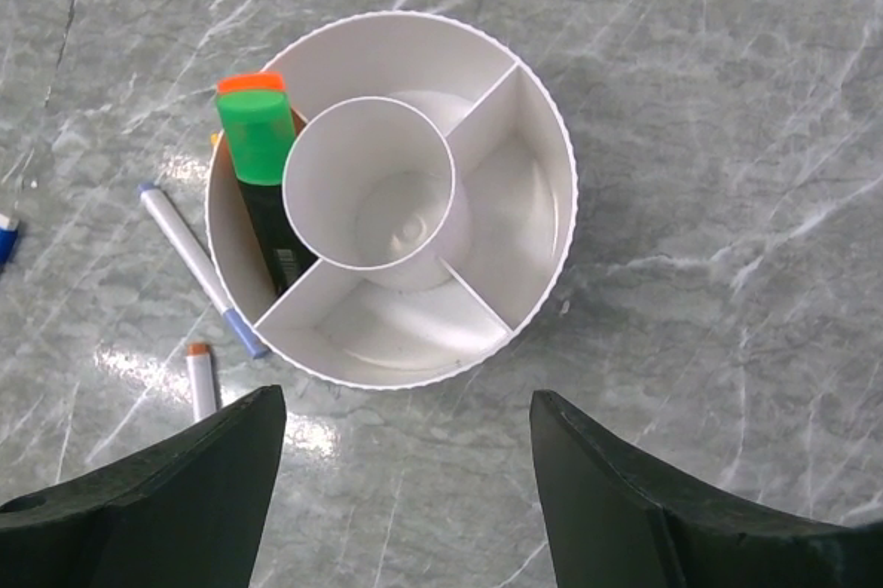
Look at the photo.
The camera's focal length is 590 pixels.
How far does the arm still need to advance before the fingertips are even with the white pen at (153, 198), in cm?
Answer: About 19.1 cm, forward only.
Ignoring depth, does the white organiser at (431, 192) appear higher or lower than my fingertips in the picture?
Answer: The white organiser at (431, 192) is higher in the picture.
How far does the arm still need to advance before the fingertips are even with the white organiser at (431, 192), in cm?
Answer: About 16.2 cm, forward only.
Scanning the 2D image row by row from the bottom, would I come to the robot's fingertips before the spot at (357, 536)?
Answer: No.
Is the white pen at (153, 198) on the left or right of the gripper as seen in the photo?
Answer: Pretty sure it's left.
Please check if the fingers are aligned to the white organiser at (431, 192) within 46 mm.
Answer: no
